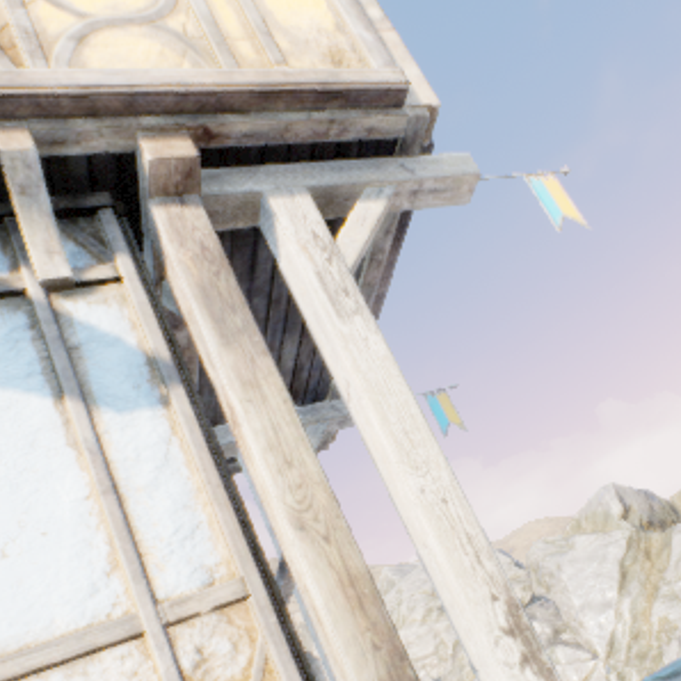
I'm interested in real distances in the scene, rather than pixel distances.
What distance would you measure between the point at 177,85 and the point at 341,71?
91 cm

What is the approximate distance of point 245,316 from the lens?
3.86m

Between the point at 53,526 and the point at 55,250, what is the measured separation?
4.62 ft

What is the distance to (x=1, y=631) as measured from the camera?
116 inches

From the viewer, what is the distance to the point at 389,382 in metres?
3.77

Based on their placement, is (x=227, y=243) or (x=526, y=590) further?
(x=526, y=590)

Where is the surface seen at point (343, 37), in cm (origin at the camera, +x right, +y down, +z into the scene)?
(8, -170, 477)

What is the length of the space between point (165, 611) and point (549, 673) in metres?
1.66

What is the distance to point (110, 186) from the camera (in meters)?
4.39

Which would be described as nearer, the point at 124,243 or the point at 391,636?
the point at 391,636

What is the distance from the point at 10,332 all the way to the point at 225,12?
2141 millimetres

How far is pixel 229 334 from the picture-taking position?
3.77 m

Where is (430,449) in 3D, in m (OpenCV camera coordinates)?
(0.45, 0.55, 3.56)

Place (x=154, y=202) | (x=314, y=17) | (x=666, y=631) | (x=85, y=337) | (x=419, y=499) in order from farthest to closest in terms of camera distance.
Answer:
(x=666, y=631) > (x=314, y=17) > (x=154, y=202) > (x=85, y=337) > (x=419, y=499)

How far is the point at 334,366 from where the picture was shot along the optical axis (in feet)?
13.1

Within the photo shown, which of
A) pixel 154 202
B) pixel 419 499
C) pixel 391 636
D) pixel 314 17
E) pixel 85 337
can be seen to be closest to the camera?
pixel 391 636

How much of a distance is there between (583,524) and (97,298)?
128 ft

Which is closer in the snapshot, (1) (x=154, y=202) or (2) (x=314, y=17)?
(1) (x=154, y=202)

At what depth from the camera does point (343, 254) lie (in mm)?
4335

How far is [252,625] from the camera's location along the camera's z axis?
10.1ft

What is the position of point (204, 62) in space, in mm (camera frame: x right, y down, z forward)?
(-637, -1366, 4342)

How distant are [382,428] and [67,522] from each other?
4.68 feet

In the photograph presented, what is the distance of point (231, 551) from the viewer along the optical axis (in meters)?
3.26
